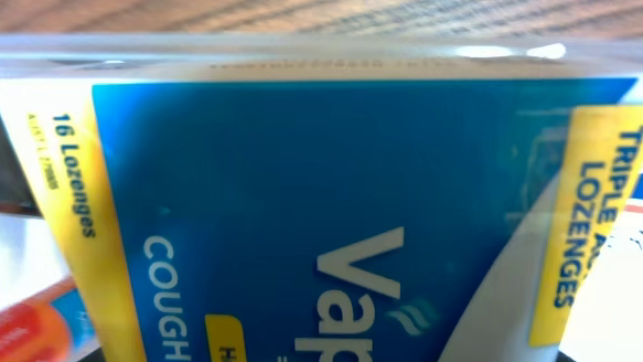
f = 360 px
Range to the spot at pixel 431,41?
approximately 6 inches
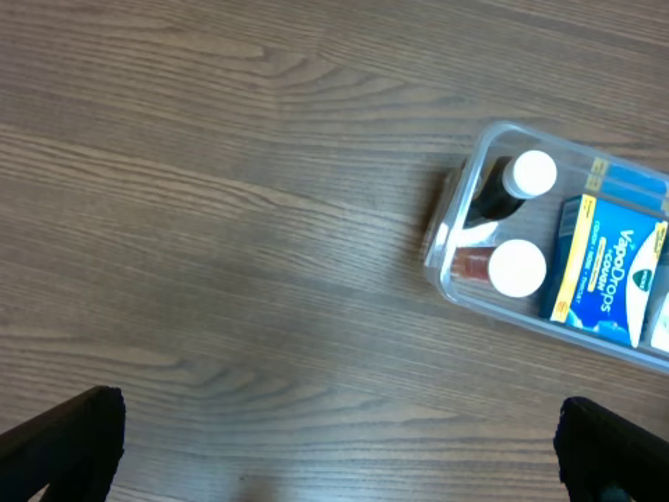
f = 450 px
Range to the spot at pixel 661,181?
approximately 13 inches
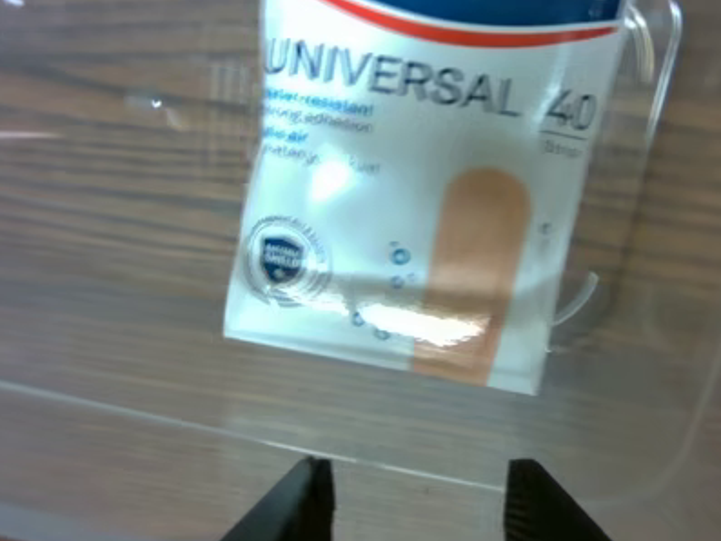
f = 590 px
Range to the spot at pixel 280,77?
approximately 5 inches
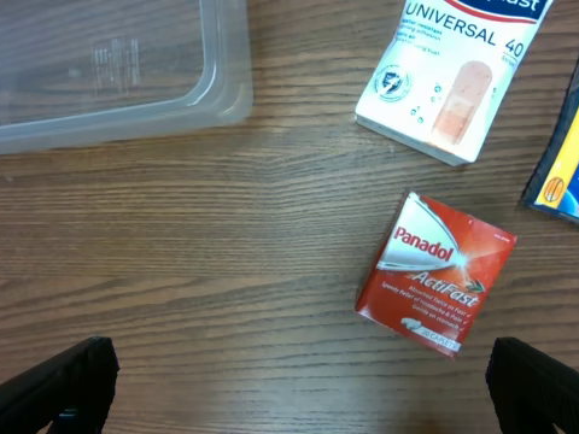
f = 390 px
Range to the spot at pixel 544,221?
approximately 10 inches
